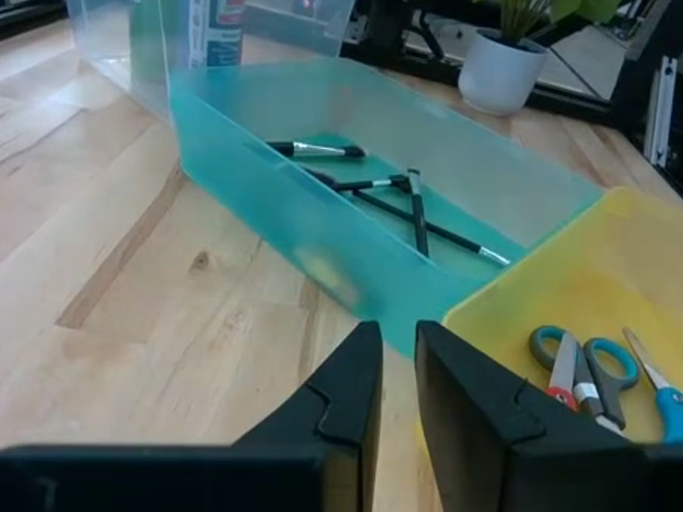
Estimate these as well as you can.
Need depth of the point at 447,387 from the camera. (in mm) 81
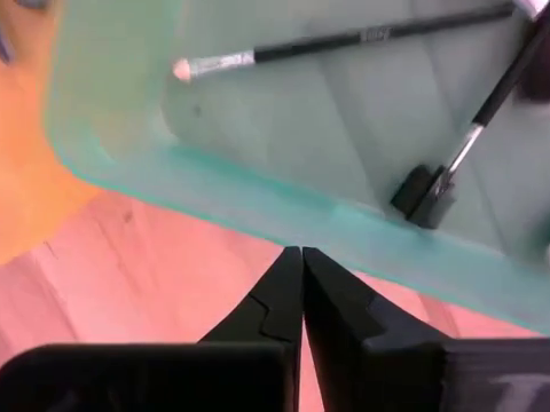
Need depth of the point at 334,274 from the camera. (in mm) 86
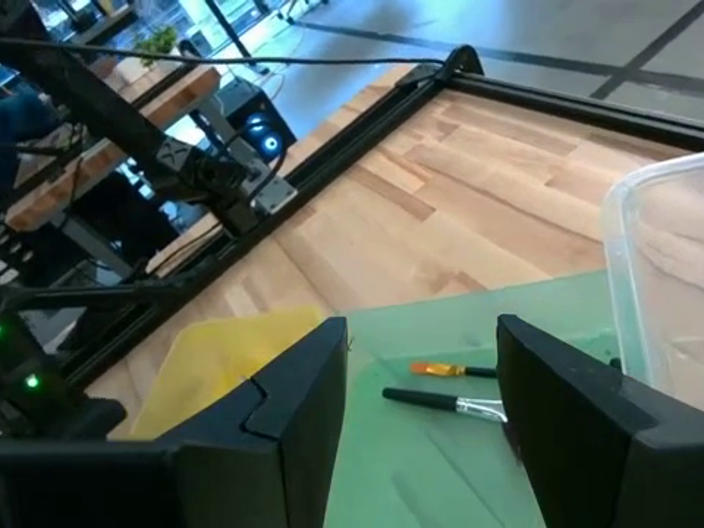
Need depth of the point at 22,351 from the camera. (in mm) 455
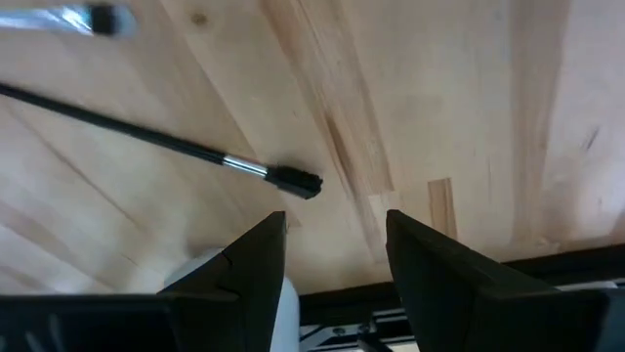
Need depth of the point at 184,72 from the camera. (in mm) 126
